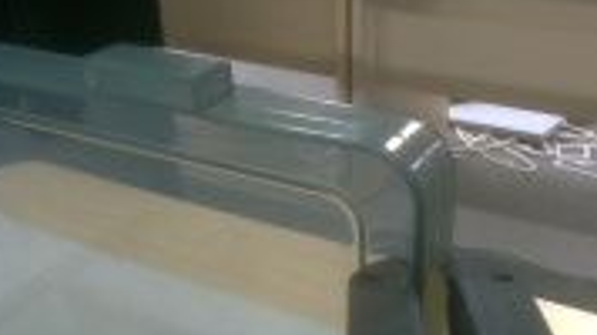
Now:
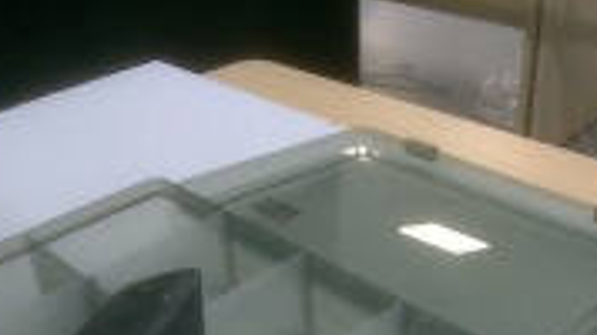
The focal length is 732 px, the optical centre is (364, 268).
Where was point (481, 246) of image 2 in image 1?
out of view
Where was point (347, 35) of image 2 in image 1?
hidden
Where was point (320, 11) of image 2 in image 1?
hidden
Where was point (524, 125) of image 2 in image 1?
hidden
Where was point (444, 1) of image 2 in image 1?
[252, 52]
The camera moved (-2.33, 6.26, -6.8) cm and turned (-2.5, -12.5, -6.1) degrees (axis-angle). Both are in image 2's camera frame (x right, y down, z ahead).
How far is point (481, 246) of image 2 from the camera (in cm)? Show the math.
Same point in image 1: out of view, so can't triangulate
Estimated depth ≈ 34.4 cm
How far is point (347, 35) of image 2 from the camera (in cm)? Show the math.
Same point in image 1: hidden, so can't triangulate
Estimated depth ≈ 146.9 cm
